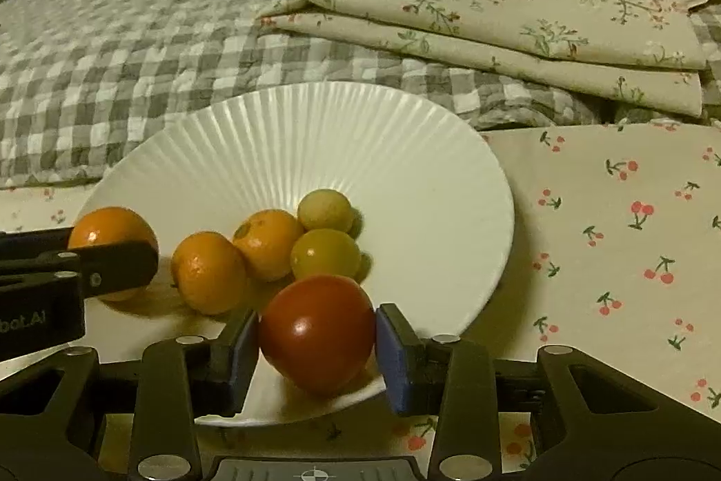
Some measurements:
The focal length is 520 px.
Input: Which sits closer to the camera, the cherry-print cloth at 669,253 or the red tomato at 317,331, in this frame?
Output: The red tomato sits closer.
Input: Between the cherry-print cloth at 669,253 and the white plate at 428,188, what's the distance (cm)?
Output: About 12 centimeters apart.
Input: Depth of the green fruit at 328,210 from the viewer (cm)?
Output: It's 24 centimeters away.
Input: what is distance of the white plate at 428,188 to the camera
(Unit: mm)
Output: It's about 242 millimeters away.
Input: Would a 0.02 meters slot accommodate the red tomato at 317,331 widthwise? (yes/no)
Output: No.
